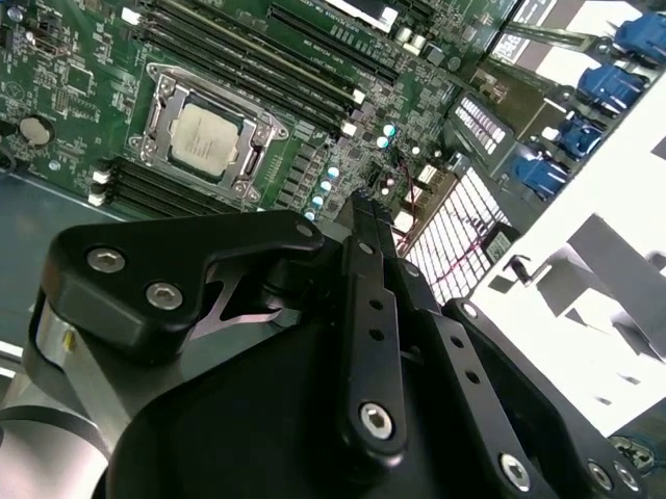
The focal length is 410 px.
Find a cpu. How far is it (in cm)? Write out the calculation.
Pixel: (205, 138)
Edges: (171, 129), (236, 153)
Apparent span = sqrt((236 - 171)^2 + (153 - 129)^2) = 69 px
Actual span ≈ 4.7 cm
Depth = focal length * actual span / apparent span = 410 * 4.7 / 69 = 27.9 cm
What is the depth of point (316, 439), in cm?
6.5
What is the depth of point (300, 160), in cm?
29.8
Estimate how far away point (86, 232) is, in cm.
7.7
